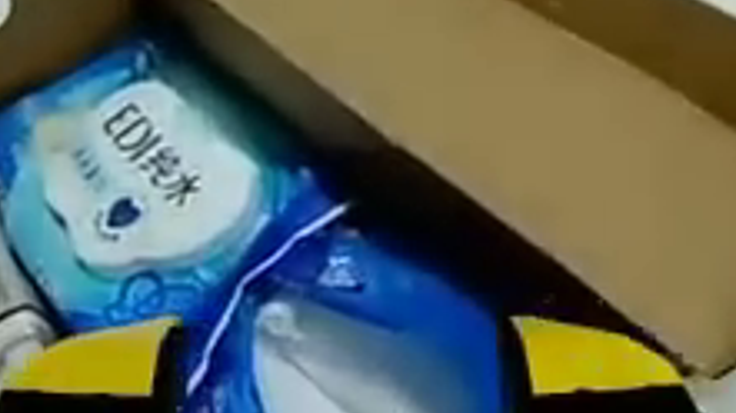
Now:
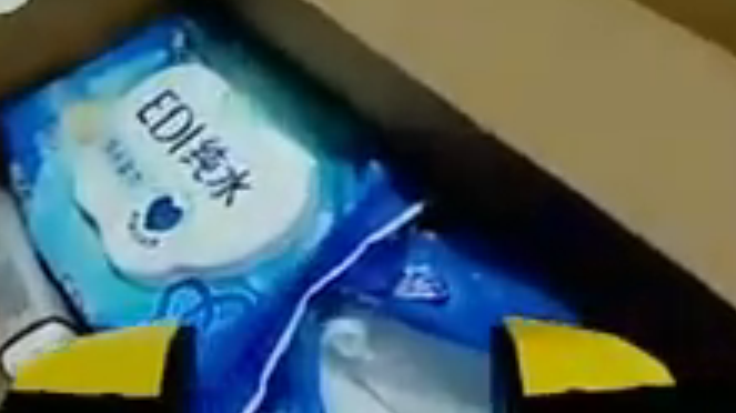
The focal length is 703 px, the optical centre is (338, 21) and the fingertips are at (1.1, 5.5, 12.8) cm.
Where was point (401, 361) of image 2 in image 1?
[324, 340]
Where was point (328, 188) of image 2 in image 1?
[266, 191]
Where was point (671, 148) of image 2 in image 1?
[567, 161]
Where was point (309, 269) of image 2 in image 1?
[247, 260]
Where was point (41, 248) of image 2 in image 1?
[15, 244]
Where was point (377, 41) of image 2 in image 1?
[313, 68]
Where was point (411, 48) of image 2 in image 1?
[342, 73]
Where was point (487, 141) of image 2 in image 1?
[401, 156]
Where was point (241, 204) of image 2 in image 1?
[191, 205]
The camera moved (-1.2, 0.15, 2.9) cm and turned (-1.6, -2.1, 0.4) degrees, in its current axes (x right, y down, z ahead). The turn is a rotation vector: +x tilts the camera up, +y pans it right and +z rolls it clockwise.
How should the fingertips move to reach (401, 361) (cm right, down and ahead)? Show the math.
Match in image 1: (324, 340)
Lens distortion: too large to triangulate
Estimated depth ≈ 15.9 cm
Right of the camera ≈ 1.5 cm
Down from the camera ≈ 8.4 cm
Offset = (right, down, depth) - fingertips = (1.5, 8.4, 15.9) - (1.1, 5.5, 12.8) = (0.4, 2.9, 3.1) cm
Is that point where the fingertips would close? no
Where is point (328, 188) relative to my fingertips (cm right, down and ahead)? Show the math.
Match in image 1: (266, 191)
Lens distortion: small
Without the rotation = (266, 191) rotated by (1.6, 2.1, -0.4) degrees = (293, 170)
Parallax in x = 293 - 328 = -35 px
Pixels from centre = 293 - 338 = -45 px
Depth = (focal length · move right - pixels from centre · move ahead) / parallax = (703 · (-1.2) - (-45) · 2.9) / (-35) = (-843.6 - (-130.5)) / (-35) = -713.1 / (-35) = 20.4 cm
Right of the camera ≈ -0.3 cm
Down from the camera ≈ 5.0 cm
Offset = (right, down, depth) - fingertips = (-0.3, 5.0, 20.4) - (1.1, 5.5, 12.8) = (-1.4, -0.5, 7.6) cm
Is that point where the fingertips would close? no
